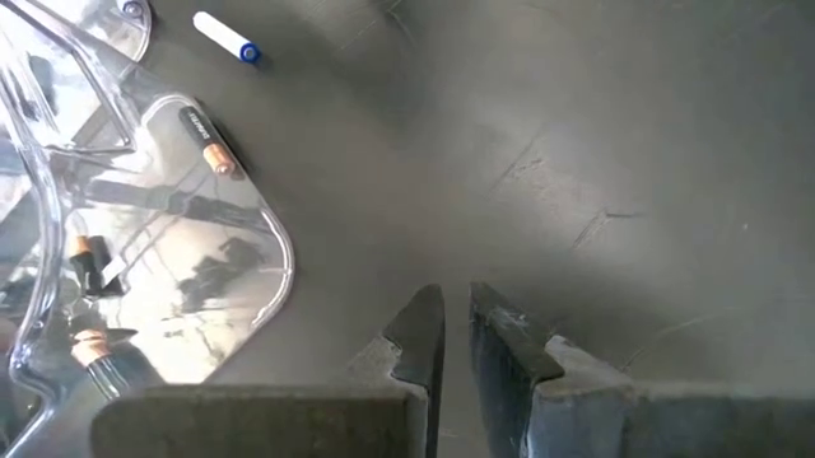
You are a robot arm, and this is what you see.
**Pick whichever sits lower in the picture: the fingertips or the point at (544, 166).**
the fingertips

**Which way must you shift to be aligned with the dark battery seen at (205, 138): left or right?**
left

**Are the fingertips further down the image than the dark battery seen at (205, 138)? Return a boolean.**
true

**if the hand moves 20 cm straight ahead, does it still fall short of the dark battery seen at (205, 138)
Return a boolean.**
false

